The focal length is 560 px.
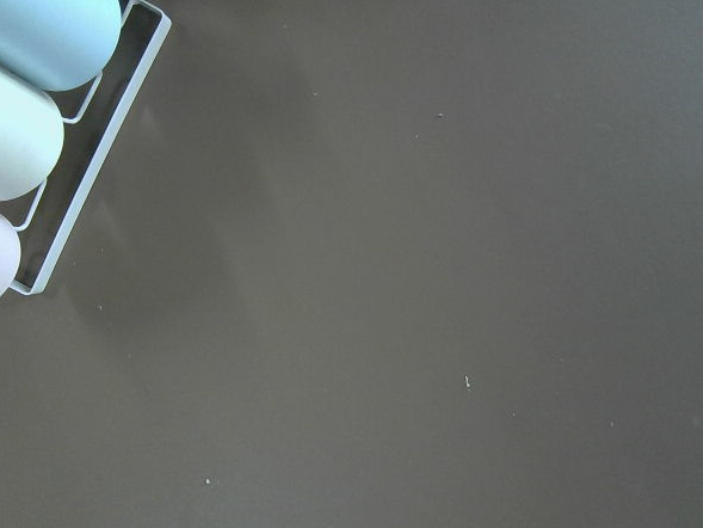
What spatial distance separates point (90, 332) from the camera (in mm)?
412

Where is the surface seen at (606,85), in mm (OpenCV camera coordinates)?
(177, -124, 386)

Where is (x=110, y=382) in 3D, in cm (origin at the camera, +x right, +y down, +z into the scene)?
(-18.0, 8.9, 41.3)

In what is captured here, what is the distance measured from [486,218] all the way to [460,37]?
5.01 inches

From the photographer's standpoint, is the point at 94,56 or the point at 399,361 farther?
the point at 399,361

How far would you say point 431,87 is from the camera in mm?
392

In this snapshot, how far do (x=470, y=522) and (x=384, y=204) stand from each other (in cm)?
24.1

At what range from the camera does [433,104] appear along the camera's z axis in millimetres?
393

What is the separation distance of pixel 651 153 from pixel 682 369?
0.507 feet

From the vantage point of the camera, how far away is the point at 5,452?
42.0 cm

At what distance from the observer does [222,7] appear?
0.397 meters

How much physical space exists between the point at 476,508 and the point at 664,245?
23.1cm

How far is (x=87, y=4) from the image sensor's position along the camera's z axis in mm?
292

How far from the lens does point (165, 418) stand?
1.353 feet

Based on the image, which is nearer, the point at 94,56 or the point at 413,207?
the point at 94,56

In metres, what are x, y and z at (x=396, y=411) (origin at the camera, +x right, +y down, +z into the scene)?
(0.033, 0.108, 0.404)

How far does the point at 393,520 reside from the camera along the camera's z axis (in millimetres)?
408

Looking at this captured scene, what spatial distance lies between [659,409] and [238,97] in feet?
1.230

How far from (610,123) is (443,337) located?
0.622ft

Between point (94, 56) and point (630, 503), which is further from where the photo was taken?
point (630, 503)

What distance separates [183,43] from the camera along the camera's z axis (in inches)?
15.71
